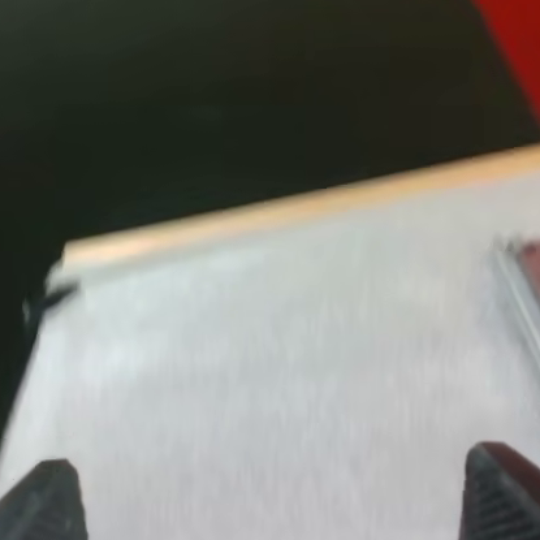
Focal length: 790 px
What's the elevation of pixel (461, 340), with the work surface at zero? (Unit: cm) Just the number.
0.0

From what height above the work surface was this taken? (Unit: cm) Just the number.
38.7

